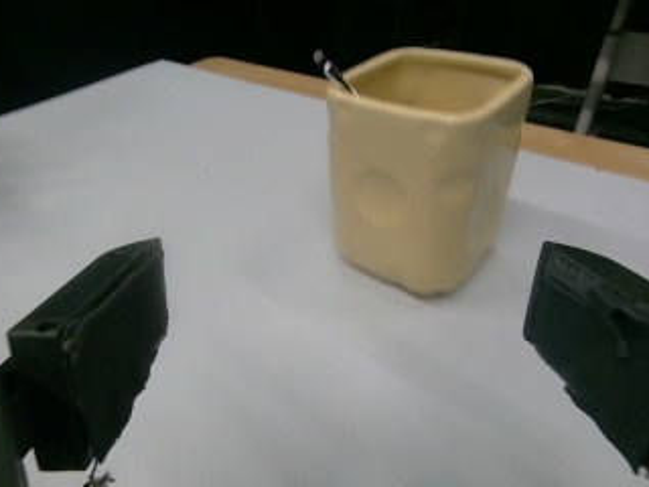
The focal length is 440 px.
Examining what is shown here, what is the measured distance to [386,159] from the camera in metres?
0.208

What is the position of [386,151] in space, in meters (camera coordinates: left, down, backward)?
(-0.028, -0.043, -0.205)

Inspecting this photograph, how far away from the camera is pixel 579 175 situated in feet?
1.140

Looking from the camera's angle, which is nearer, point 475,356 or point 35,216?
point 475,356

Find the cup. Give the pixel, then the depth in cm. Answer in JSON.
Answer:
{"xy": [424, 167], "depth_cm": 19.8}

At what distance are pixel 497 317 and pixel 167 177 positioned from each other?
0.287 meters

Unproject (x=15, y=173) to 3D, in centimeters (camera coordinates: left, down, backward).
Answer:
(29.7, -6.7, -40.5)

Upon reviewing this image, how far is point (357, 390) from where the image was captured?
21.3 cm

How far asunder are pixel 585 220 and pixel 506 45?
6.839ft

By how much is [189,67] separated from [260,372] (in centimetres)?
53.0

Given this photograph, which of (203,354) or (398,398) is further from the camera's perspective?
(203,354)

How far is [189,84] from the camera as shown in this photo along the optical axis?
0.562 meters

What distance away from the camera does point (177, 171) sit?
1.277ft

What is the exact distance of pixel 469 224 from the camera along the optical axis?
22.2 centimetres

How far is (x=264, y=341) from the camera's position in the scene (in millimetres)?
238

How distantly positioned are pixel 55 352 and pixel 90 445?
0.058 ft

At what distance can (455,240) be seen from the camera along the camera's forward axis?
0.224m

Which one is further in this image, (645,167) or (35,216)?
(645,167)
